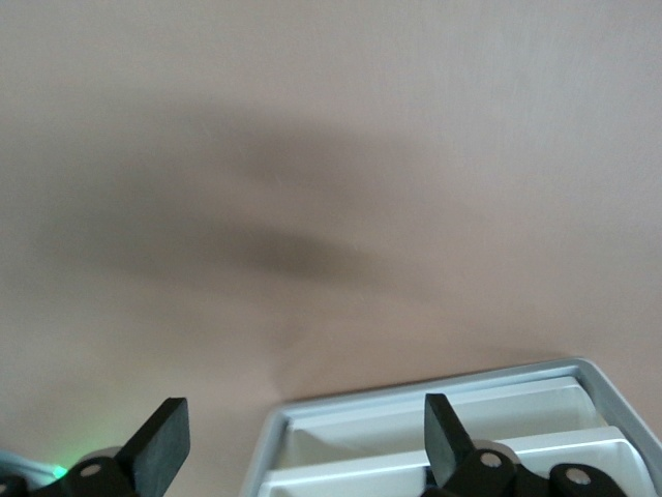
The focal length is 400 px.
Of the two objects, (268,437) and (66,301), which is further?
(66,301)

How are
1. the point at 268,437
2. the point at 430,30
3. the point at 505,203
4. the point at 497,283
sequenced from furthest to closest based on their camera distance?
the point at 268,437 > the point at 497,283 > the point at 505,203 > the point at 430,30

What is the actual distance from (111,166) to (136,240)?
6.4 centimetres

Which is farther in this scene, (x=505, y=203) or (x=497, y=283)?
(x=497, y=283)

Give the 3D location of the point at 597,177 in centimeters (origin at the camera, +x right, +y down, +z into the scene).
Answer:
(18.3, -5.3, 27.7)

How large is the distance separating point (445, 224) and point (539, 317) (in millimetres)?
113

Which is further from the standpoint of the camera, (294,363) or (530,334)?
(294,363)

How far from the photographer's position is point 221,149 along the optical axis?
0.987 feet

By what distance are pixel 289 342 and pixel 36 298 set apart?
24.6cm

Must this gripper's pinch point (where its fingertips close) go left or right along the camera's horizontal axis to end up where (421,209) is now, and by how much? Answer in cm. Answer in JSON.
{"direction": "right", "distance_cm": 7.6}

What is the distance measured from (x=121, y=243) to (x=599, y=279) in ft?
1.278

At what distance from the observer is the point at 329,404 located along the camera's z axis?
14.51 inches

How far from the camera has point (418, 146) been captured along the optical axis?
0.930 ft

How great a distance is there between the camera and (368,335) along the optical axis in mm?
350

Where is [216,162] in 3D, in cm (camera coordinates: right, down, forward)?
(-9.0, -6.9, 30.5)

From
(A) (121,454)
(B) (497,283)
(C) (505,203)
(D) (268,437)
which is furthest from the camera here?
(D) (268,437)

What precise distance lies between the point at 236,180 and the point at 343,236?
9.4 centimetres

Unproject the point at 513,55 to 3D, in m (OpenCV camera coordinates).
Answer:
(0.115, -0.127, 0.255)

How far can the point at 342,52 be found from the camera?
266 millimetres

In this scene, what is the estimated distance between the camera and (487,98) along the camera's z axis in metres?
0.266

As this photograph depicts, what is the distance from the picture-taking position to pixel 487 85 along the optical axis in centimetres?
26.3

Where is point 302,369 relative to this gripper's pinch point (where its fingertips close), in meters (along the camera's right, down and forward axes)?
(-0.019, 0.046, 0.208)

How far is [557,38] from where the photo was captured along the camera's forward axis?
249 millimetres

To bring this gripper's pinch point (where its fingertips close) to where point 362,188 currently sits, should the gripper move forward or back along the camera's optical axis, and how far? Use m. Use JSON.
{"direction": "forward", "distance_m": 0.136}

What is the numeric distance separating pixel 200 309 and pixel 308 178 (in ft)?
0.518

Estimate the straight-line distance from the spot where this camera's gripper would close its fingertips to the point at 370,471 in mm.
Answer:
156

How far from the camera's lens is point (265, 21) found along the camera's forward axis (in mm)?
264
